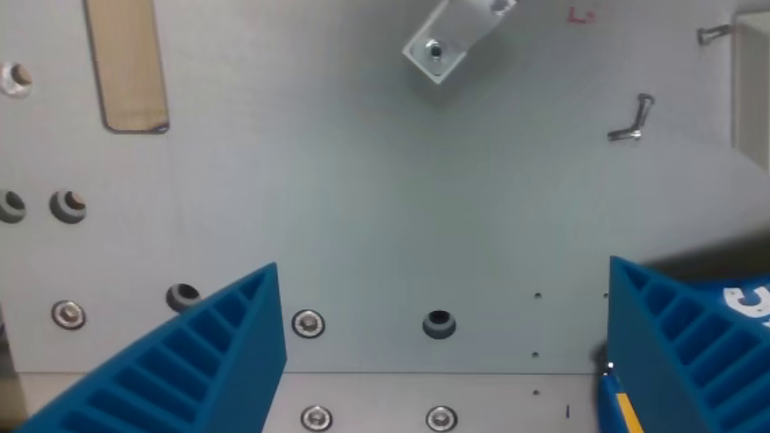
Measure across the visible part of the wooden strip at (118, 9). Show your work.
Physical size ≈ 3.1 cm
Opposite edges: (86, 14), (153, 4)
Size in pixels = sqrt((153 - 86)^2 + (14 - 4)^2) = 68 px
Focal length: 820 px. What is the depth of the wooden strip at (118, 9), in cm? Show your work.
Depth = focal length * physical size / size in pixels = 820 * 3.1 / 68 = 37.4 cm
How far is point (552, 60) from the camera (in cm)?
38.5
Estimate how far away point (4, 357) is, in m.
0.45
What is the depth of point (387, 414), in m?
0.46
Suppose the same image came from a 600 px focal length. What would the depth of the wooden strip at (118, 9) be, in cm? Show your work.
Depth = focal length * physical size / size in pixels = 600 * 3.1 / 68 = 27.4 cm
